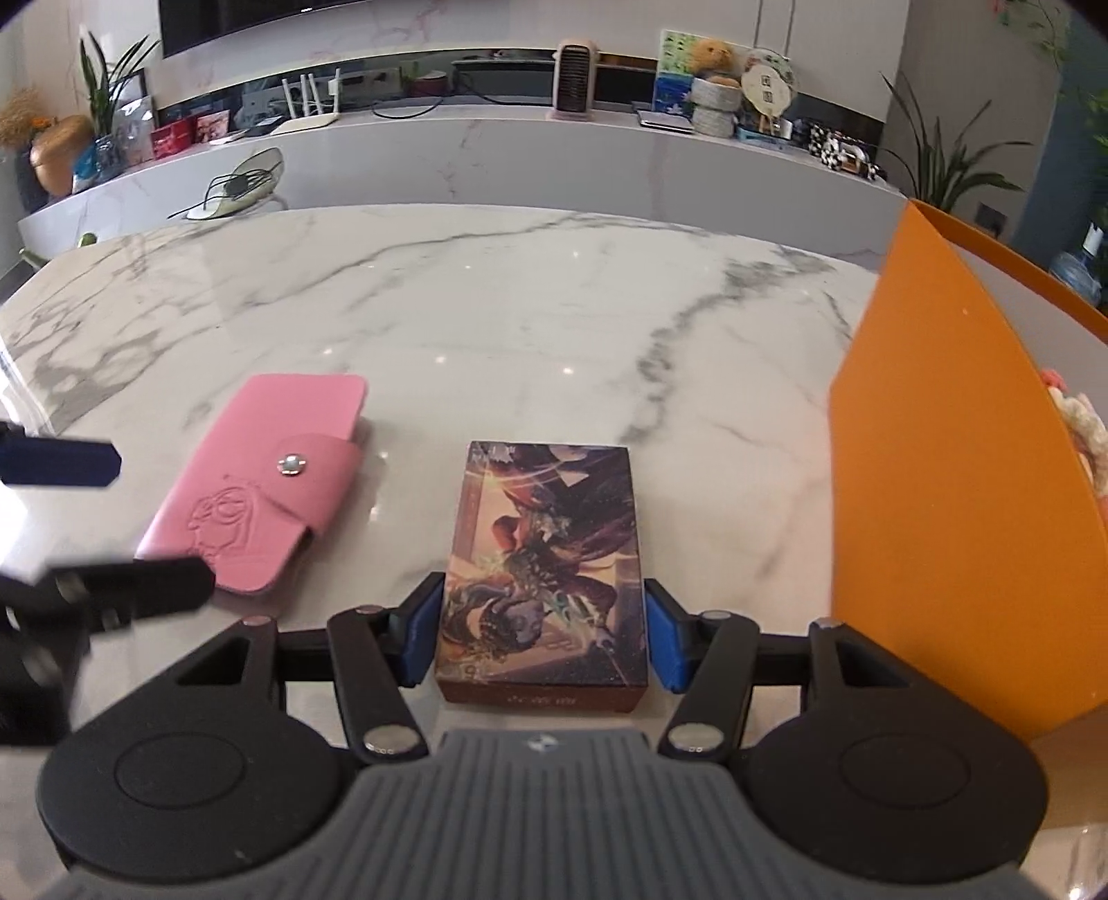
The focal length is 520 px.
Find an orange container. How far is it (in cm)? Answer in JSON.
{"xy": [949, 499], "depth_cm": 10.7}
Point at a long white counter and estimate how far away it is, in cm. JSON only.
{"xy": [485, 153], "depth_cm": 118.5}
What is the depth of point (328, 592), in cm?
16.4
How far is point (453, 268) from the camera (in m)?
0.315
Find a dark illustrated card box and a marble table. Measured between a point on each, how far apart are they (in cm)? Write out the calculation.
Dark illustrated card box: pixel (544, 568), depth: about 13.3 cm
Marble table: pixel (485, 326), depth: about 26.9 cm
Offset in the image plane: about 10.6 cm
Depth offset = 26.9 - 13.3 = 13.6 cm
Total distance = sqrt(offset in the image plane^2 + depth offset^2) = sqrt(10.6^2 + 13.6^2) = 17.2 cm
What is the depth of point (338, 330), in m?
0.266
